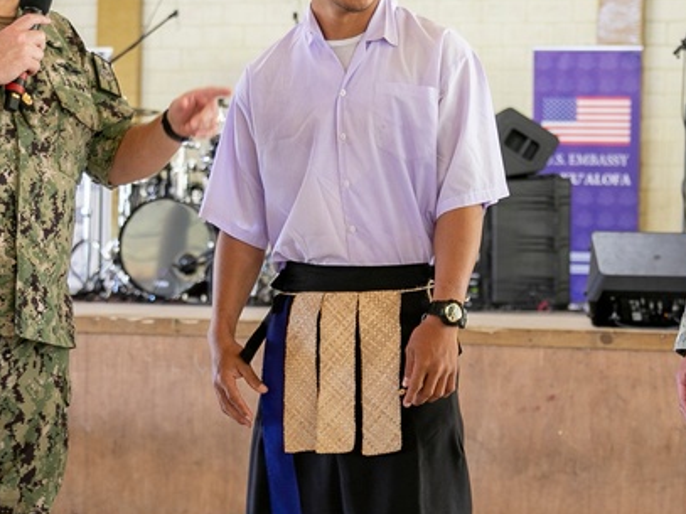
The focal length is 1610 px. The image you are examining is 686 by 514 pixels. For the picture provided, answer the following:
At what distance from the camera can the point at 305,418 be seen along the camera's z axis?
2806 mm

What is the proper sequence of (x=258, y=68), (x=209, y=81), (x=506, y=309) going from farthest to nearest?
1. (x=209, y=81)
2. (x=506, y=309)
3. (x=258, y=68)

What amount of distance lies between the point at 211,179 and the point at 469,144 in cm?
51

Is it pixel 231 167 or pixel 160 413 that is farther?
pixel 160 413

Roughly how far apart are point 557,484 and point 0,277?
8.74 ft

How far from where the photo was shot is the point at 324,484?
283 cm

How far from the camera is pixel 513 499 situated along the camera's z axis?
16.3 ft

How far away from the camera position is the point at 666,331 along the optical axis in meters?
4.90

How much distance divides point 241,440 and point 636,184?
24.2 ft

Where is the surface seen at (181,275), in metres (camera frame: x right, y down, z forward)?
(-0.93, 0.11, 9.25)

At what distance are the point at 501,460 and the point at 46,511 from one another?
95.8 inches

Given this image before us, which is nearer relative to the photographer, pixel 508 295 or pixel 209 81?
pixel 508 295

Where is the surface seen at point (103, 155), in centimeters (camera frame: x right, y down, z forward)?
(-43, -18, 294)

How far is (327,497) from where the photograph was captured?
111 inches

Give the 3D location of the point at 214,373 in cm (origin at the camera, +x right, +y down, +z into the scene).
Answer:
(-24, 21, 296)

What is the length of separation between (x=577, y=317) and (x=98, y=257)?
5.47 m

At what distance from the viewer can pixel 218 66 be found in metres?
12.8

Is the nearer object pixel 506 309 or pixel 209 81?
pixel 506 309

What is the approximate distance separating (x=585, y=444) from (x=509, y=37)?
775 cm

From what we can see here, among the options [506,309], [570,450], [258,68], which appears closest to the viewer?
[258,68]

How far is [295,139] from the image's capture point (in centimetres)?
286

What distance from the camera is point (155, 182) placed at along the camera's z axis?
1013 centimetres

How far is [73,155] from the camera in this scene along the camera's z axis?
286cm
